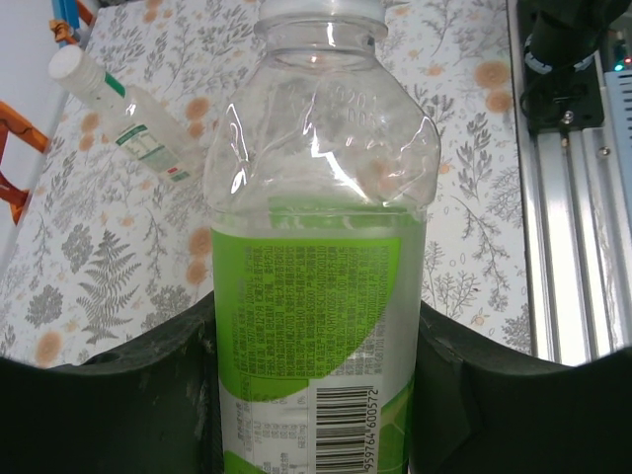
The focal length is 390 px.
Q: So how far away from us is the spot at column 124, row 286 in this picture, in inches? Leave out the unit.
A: 19.9
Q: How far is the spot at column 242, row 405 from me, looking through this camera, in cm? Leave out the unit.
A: 8.8
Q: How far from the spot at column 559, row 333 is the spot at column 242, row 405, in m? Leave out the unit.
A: 0.365
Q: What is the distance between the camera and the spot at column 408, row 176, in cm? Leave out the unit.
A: 8.3
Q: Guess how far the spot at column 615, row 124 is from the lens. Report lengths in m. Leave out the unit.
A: 0.402
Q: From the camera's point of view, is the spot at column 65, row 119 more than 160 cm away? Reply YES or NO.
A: NO.
